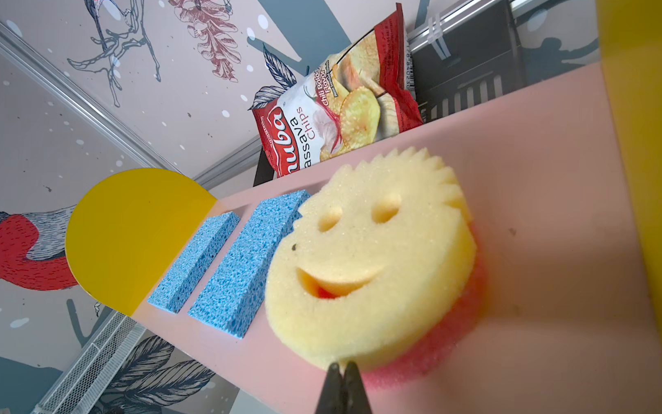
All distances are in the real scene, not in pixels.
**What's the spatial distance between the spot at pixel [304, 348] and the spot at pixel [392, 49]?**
29.1 cm.

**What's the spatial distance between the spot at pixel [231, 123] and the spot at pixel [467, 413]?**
61.6 cm.

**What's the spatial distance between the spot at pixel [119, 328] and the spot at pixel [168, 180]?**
41.9 cm.

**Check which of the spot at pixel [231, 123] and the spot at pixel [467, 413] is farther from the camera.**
The spot at pixel [231, 123].

